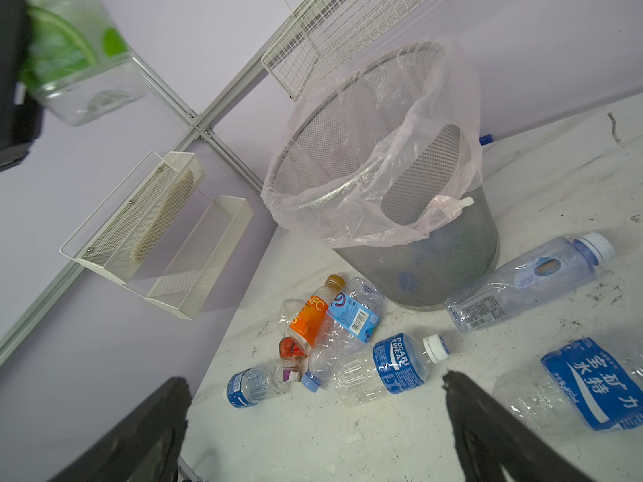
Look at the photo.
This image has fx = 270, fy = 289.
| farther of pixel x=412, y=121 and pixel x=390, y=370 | Pixel x=390, y=370 |
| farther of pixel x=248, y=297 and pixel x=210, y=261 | Pixel x=248, y=297 |
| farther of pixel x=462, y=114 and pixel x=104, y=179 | Pixel x=104, y=179 |
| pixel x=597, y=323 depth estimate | 0.310m |
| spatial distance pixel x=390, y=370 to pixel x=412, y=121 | 0.287m |
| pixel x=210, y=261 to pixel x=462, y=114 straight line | 0.604m |
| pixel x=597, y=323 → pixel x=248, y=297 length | 0.737m |
